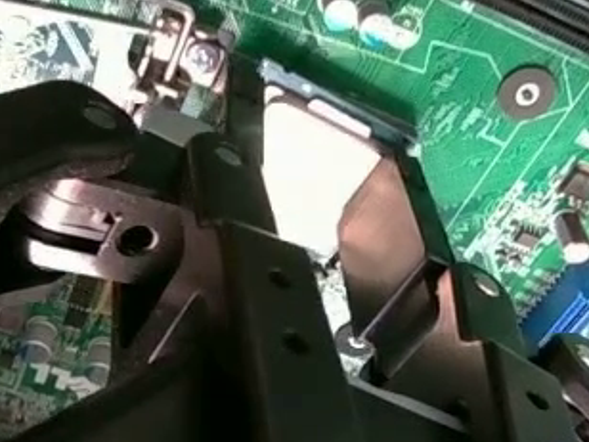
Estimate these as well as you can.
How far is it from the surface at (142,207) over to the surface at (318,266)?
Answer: 7.3 cm
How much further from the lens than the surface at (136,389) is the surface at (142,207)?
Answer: 3.4 cm
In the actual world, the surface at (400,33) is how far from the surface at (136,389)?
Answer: 9.7 cm
